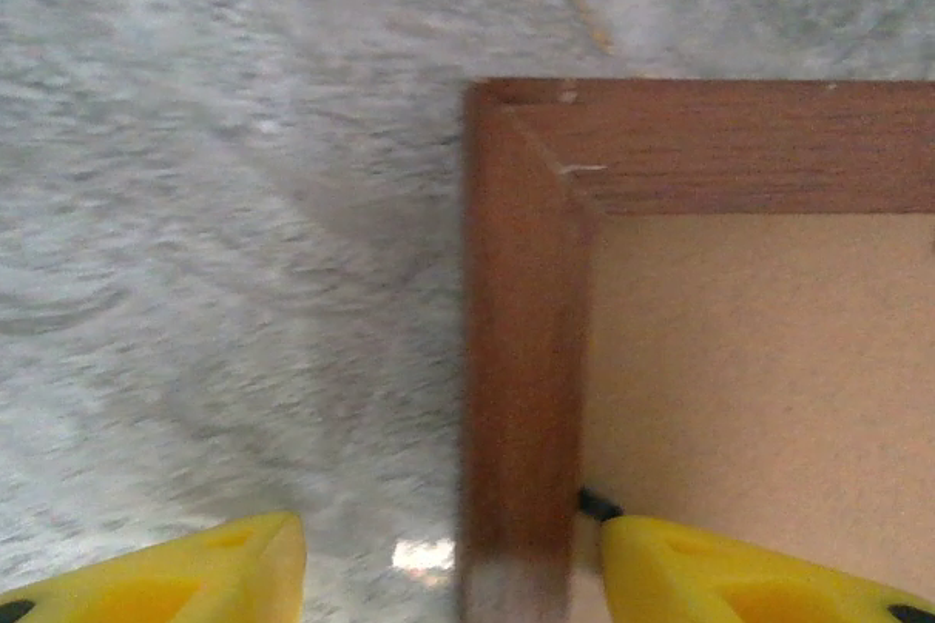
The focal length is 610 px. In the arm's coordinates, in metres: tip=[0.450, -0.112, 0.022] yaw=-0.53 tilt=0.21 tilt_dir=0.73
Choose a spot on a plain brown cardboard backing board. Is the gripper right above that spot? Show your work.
Plain brown cardboard backing board: pixel (761, 364)
Spot straight below the gripper: (457, 544)
Gap right in the picture ≈ 0.047 m
Gap up in the picture ≈ 0.026 m
Picture right, in the arm's axes = (cos(yaw), sin(yaw)) = (cos(-0.53), sin(-0.53)) = (0.863, -0.506)
Picture up, in the arm's axes = (-sin(yaw), cos(yaw)) = (0.506, 0.863)
Move = gap right × picture right + gap up × picture up = 0.047 × (0.863, -0.506) + 0.026 × (0.506, 0.863) = (0.054, -0.001) m
New position = tip + move = (0.450, -0.112) + (0.054, -0.001) = (0.504, -0.113) m
Distance to move = √(0.054² + (-0.001)²) = 0.054 m
Lined up (within 0.02 m)? 0.054 ≥ 0.02, so no
